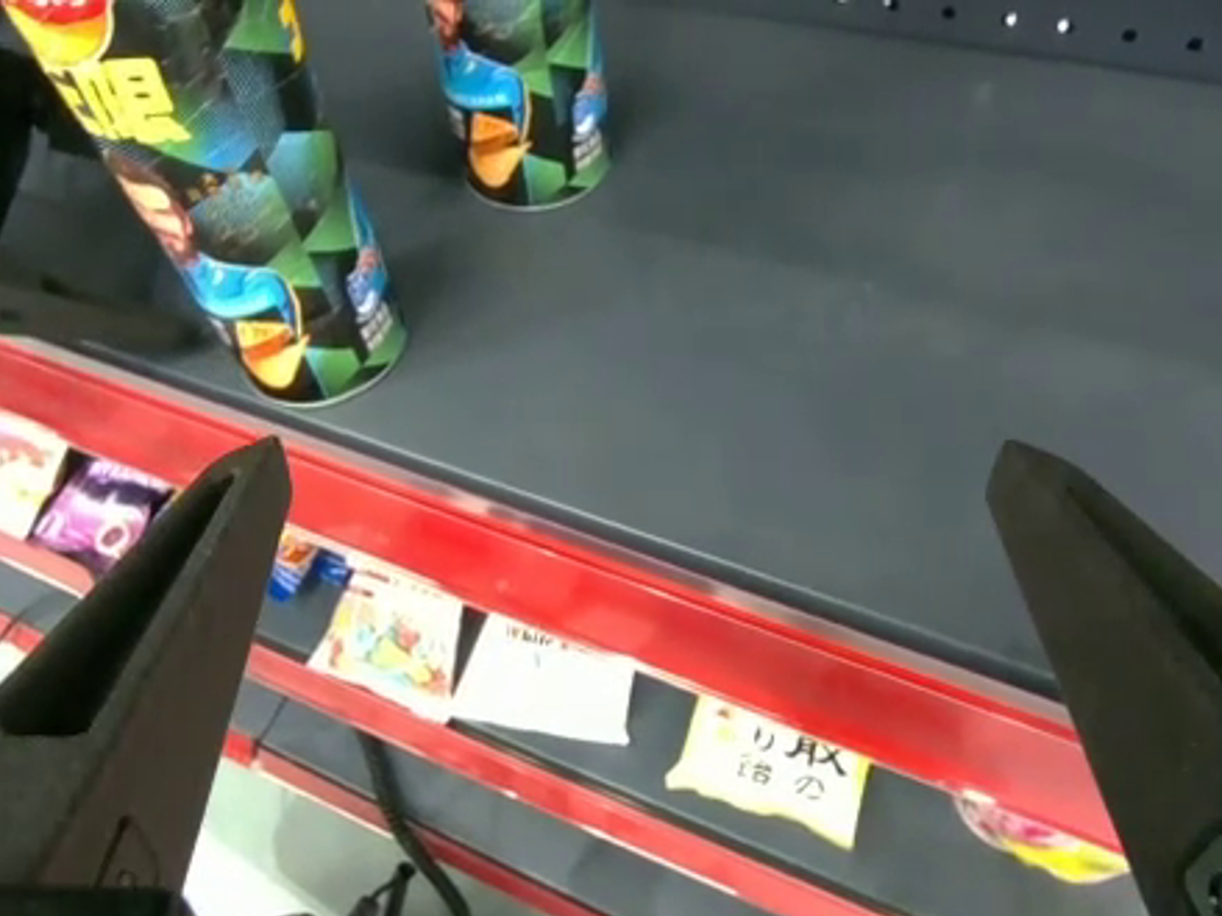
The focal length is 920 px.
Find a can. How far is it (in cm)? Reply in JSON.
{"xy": [182, 79], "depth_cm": 22.1}
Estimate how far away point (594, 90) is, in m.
0.355
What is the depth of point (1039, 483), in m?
0.113
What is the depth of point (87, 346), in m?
0.370
